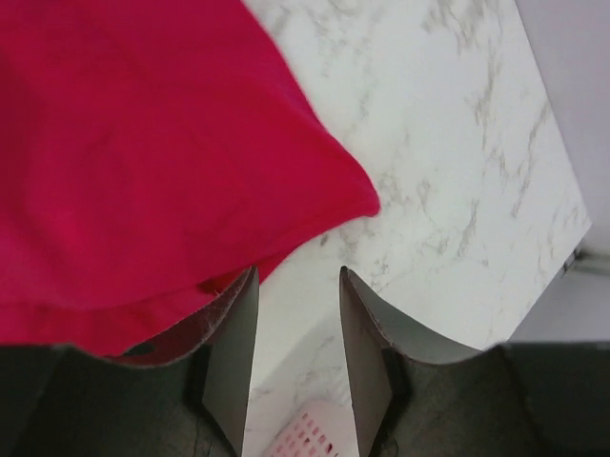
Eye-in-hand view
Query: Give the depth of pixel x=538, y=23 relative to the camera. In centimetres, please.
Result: Depth: 40.4 cm.
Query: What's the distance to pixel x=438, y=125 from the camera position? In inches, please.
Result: It's about 14.6 in away.
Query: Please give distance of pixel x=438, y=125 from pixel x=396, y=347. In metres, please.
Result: Best guess: 0.343 m.
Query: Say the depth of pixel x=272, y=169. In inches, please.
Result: I'd estimate 11.3 in.
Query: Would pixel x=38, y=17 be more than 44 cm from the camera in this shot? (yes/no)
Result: No.
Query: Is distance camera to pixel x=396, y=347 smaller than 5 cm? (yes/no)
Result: No.
